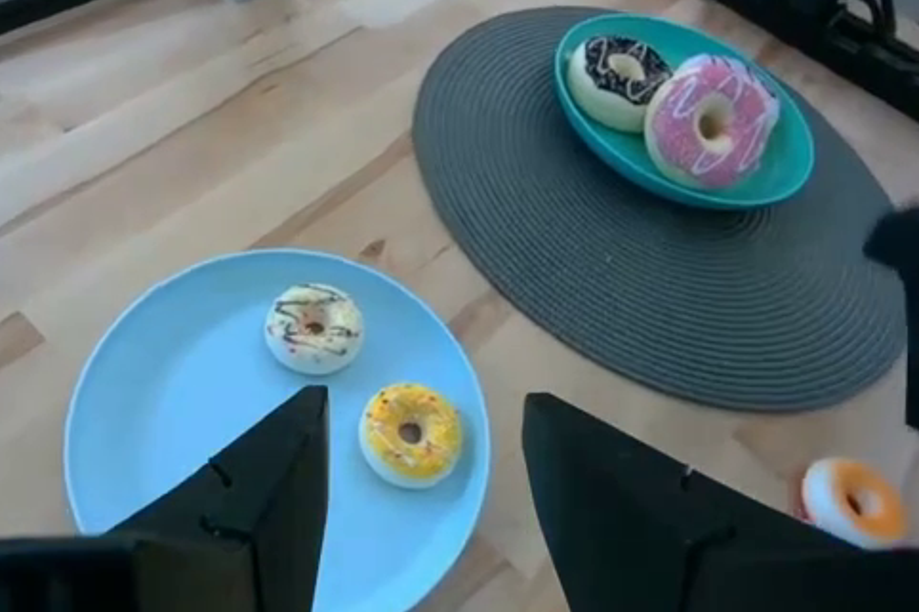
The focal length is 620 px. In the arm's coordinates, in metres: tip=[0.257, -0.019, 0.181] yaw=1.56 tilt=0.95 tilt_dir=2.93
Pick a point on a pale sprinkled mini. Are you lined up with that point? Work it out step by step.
Pale sprinkled mini: at (313, 326)
Spot straight below the gripper: (289, 588)
Gap right in the image ≈ 0.001 m
Gap up in the image ≈ 0.118 m
Image right, in the arm's axes = (cos(yaw), sin(yaw)) = (cos(1.56), sin(1.56)) = (0.011, 1.000)
Image up, in the arm's axes = (-sin(yaw), cos(yaw)) = (-1.000, 0.011)
Move = gap right × image right + gap up × image up = 0.001 × (0.011, 1.000) + 0.118 × (-1.000, 0.011) = (-0.118, 0.002) m
New position = tip + move = (0.257, -0.019) + (-0.118, 0.002) = (0.139, -0.017) m
Distance to move = √((-0.118)² + 0.002²) = 0.118 m
Lined up (within 0.02 m)? 0.118 ≥ 0.02, so no
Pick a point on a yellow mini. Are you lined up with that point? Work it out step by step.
Yellow mini: at (412, 433)
Spot straight below the gripper: (289, 588)
Gap right in the image ≈ 0.051 m
Gap up in the image ≈ 0.068 m
Image right, in the arm's axes = (cos(yaw), sin(yaw)) = (cos(1.56), sin(1.56)) = (0.011, 1.000)
Image up, in the arm's axes = (-sin(yaw), cos(yaw)) = (-1.000, 0.011)
Move = gap right × image right + gap up × image up = 0.051 × (0.011, 1.000) + 0.068 × (-1.000, 0.011) = (-0.067, 0.052) m
New position = tip + move = (0.257, -0.019) + (-0.067, 0.052) = (0.190, 0.033) m
Distance to move = √((-0.067)² + 0.052²) = 0.085 m
Lined up (within 0.02 m)? 0.085 ≥ 0.02, so no
